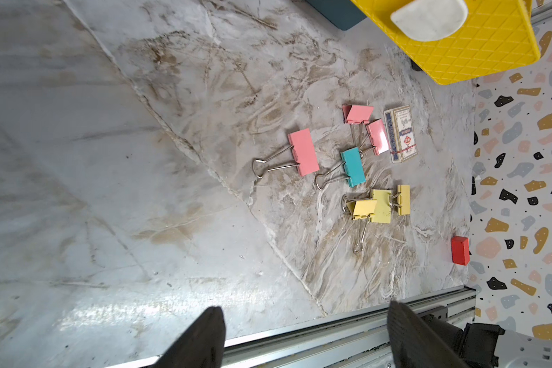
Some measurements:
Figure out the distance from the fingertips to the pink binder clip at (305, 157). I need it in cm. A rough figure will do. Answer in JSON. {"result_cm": 21}
